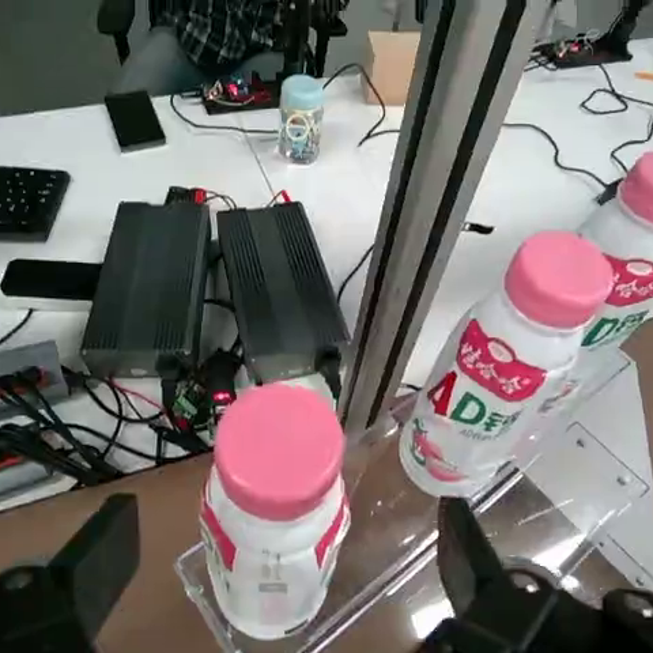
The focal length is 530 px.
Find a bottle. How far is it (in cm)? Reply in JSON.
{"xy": [509, 353], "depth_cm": 23.2}
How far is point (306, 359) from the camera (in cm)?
60.6
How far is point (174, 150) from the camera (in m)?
0.869
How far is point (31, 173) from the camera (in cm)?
78.2
